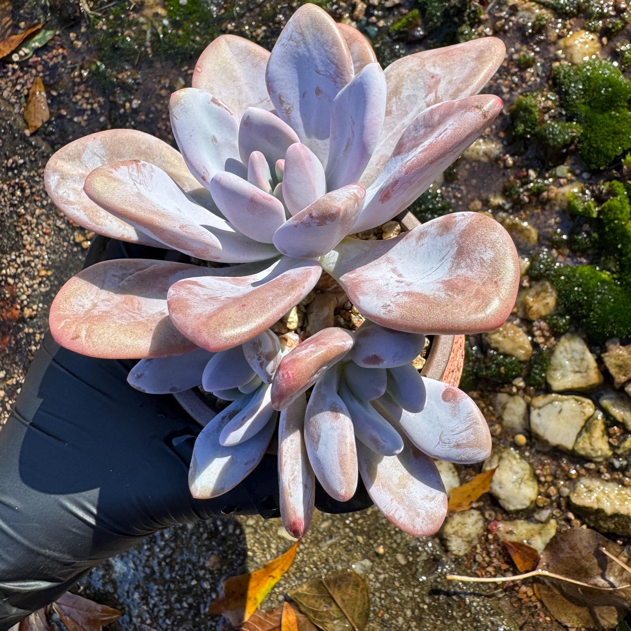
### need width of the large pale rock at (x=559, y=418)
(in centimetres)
3.3 cm.

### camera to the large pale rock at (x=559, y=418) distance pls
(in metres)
0.449 m.

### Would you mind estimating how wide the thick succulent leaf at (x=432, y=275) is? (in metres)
0.036 m.

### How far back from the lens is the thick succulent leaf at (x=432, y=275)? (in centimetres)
29.1 cm.

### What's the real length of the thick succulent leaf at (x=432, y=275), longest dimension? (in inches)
2.3 in.

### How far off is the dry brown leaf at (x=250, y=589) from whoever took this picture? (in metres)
0.470 m.

